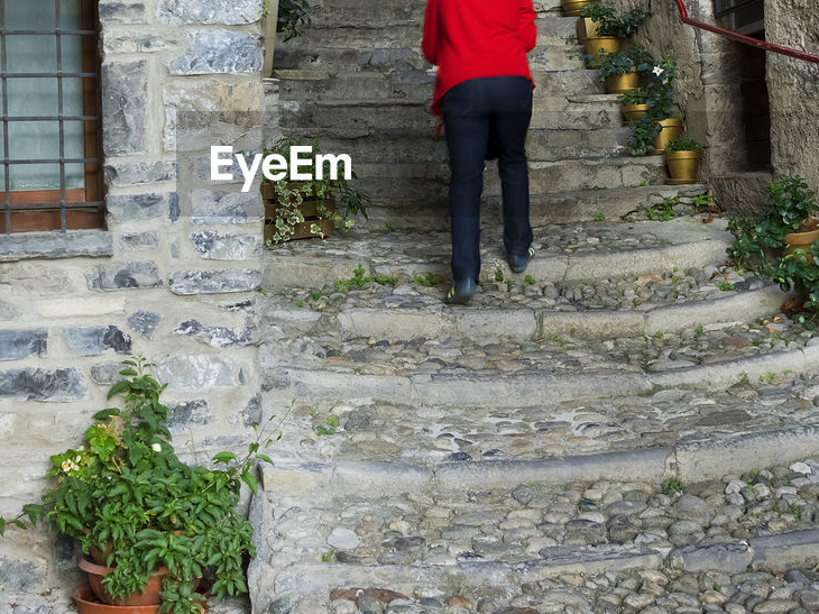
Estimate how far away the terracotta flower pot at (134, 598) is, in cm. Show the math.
Endpoints: (78, 563), (165, 574)
Physical span ≈ 25.0 cm
Span in pixels = √((165 − 78)² + (574 − 563)²) = 88 px
Focal length ≈ 1150 px
Depth = focal length × physical span / span in pixels = 1150 × 25.0 / 88 = 326.7 cm
